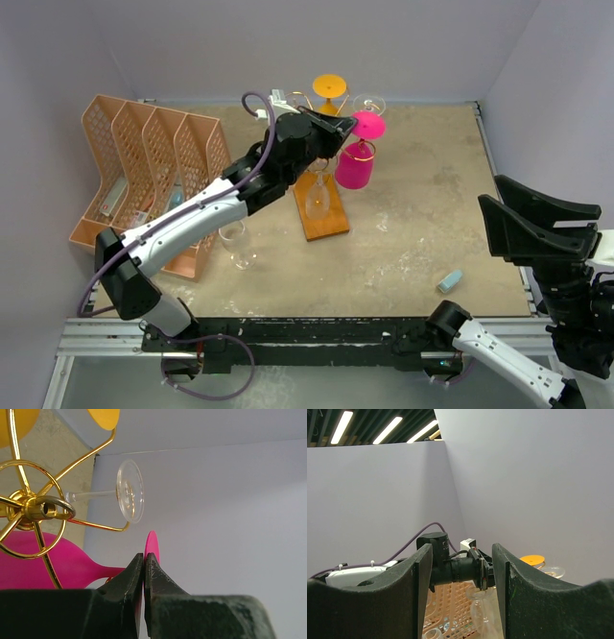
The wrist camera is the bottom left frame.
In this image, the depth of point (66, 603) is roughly 3.2 cm.
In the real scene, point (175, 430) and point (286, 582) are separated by 61.9 cm, point to point.
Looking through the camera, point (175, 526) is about 68.2 cm away.
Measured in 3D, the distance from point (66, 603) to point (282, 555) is 71.8 cm.
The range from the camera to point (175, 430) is 63.4 cm.
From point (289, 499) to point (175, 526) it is 39.5 cm.
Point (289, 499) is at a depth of 61.9 cm.
